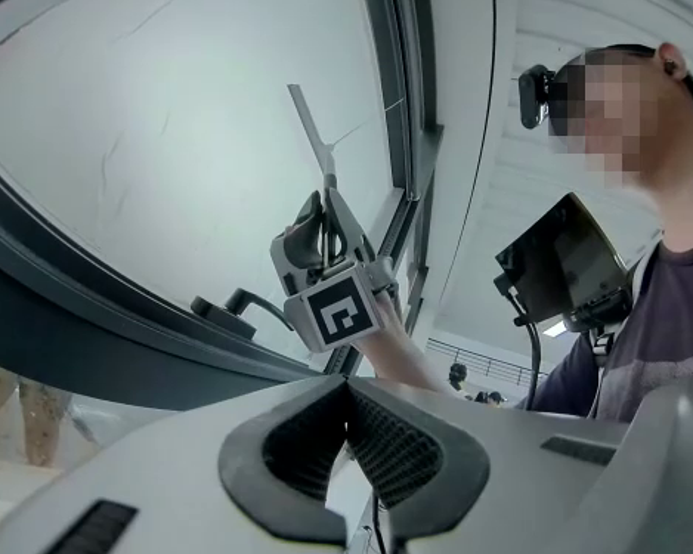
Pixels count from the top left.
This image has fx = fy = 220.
Let me check the distance from pixel (x=470, y=213) to the squeegee at (x=311, y=130). (in centimetres) 183.0 centimetres
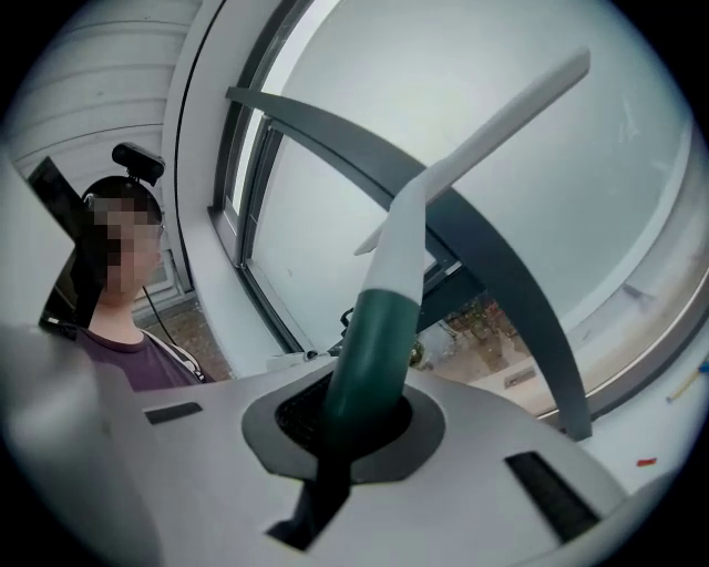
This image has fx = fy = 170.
Let me check the distance from pixel (x=261, y=238) to pixel (x=358, y=167). (in centimetres) 72.4 centimetres
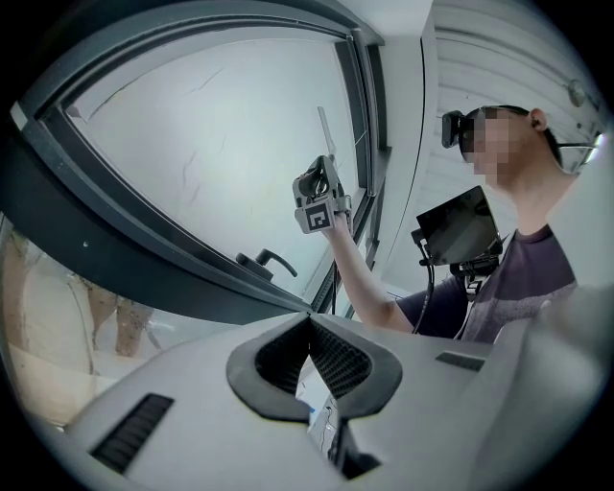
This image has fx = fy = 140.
Let me check the distance from pixel (x=412, y=218) to pixel (x=390, y=249). (in centimetres) 84.0 centimetres
